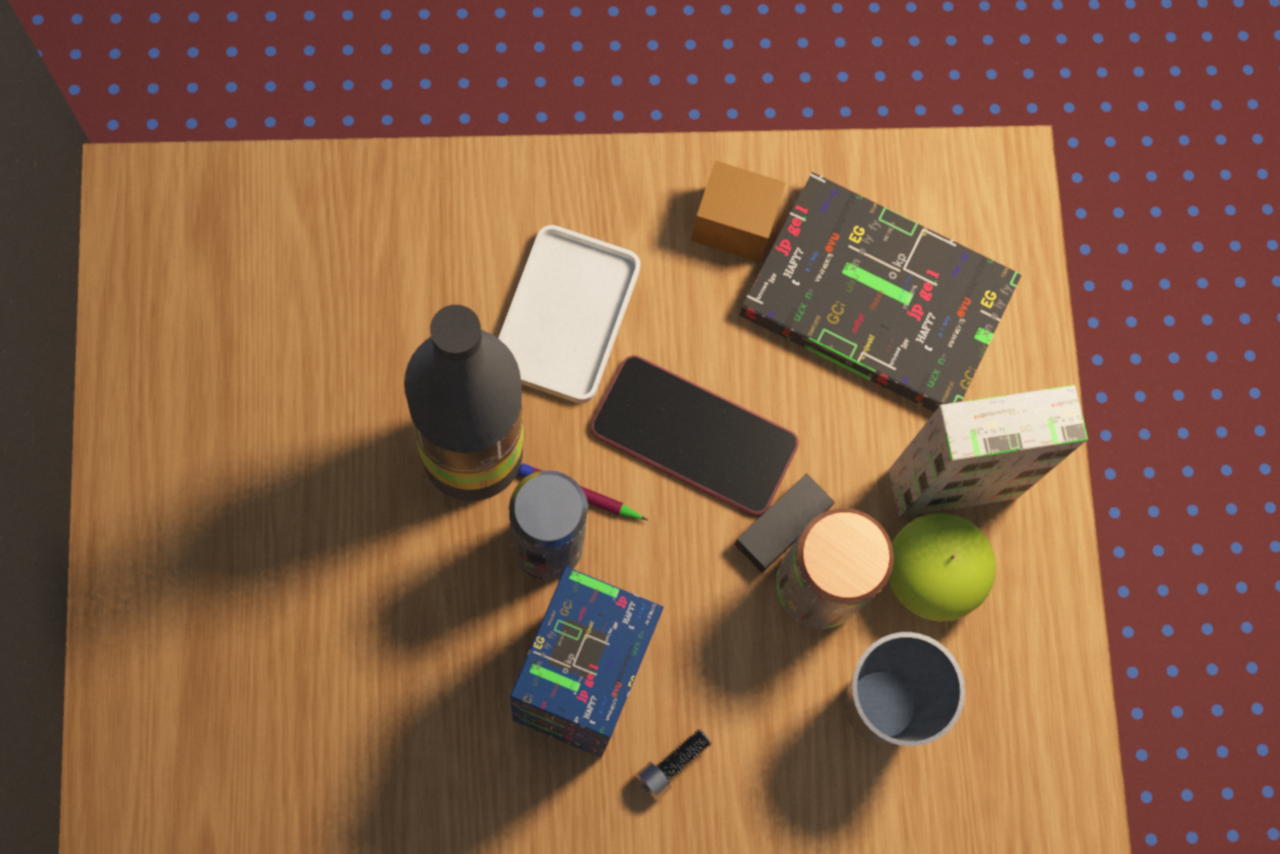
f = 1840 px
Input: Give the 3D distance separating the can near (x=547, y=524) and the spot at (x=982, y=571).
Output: 1.0 ft
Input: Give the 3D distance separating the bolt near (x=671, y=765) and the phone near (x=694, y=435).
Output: 0.8 ft
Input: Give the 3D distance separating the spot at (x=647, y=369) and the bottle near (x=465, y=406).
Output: 0.9 ft
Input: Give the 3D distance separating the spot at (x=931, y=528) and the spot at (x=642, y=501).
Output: 0.7 ft
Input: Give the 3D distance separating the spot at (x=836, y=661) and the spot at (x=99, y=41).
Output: 4.3 ft
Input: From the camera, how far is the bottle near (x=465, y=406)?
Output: 3.8 ft
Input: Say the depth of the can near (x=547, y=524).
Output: 4.0 ft
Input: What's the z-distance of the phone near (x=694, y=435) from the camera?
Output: 4.5 ft
